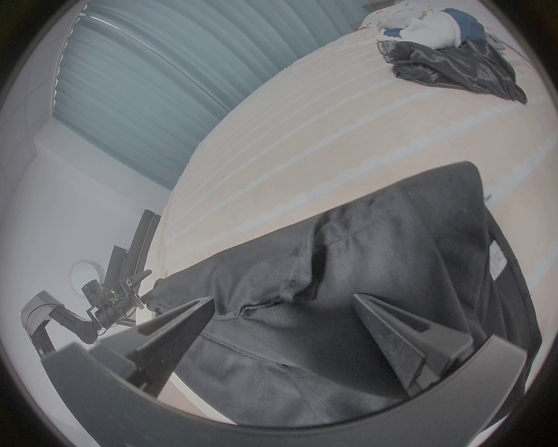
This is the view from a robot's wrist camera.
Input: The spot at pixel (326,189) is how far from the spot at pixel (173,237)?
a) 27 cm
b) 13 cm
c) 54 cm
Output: c
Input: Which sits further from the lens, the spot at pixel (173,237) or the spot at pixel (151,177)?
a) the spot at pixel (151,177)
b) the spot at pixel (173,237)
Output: a
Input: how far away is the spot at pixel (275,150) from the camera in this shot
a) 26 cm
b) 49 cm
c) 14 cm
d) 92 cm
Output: a
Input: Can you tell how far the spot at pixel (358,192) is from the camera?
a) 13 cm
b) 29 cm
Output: a
